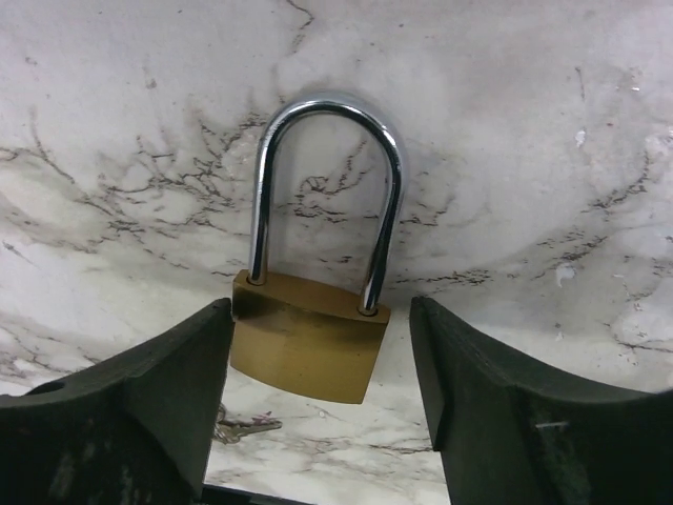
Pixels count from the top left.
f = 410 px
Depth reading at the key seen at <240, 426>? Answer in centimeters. ~21.5 cm.
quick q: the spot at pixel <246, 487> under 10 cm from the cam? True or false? False.
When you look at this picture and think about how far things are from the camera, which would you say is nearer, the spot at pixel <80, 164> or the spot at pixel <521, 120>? The spot at pixel <521, 120>.
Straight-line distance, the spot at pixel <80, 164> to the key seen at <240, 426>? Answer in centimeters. ~14.6 cm.
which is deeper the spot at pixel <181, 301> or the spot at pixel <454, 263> The spot at pixel <181, 301>.
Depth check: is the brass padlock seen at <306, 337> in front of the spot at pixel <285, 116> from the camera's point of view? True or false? False.
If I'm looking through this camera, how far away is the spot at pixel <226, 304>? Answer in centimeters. ~14.8 cm.
